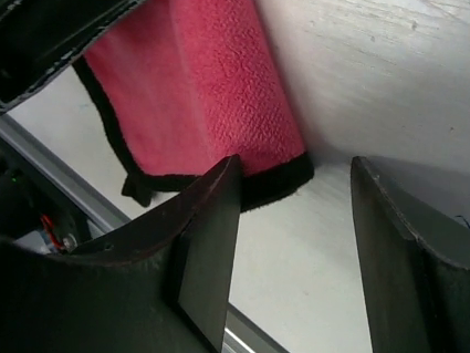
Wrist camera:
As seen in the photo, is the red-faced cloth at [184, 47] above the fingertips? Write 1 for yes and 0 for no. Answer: 1
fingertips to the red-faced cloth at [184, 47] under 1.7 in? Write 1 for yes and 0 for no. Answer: 0
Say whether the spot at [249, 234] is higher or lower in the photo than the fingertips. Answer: lower
